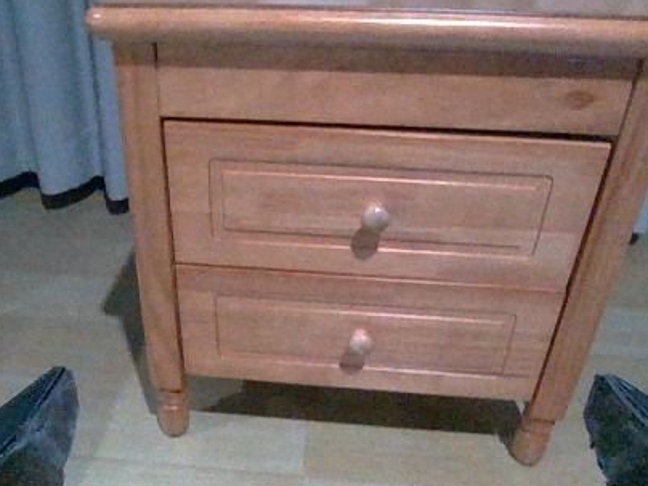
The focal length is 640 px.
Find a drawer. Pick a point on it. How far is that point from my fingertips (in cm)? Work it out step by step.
Where the fingertips would meet: pixel (328, 395), depth ≈ 10.2 cm
Drawer: pixel (477, 207), depth ≈ 54.5 cm
Forward = object depth - fingertip depth = 54.5 - 10.2 = 44.3 cm
Right of the fingertips ≈ 16.5 cm
Down from the fingertips ≈ -6.7 cm
Total distance = sqrt(forward^2 + right^2 + down^2) = sqrt(44.3^2 + 16.5^2 + (-6.7)^2) = 47.7 cm
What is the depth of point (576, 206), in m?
0.534
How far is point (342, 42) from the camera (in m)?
0.472
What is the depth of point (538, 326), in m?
0.605
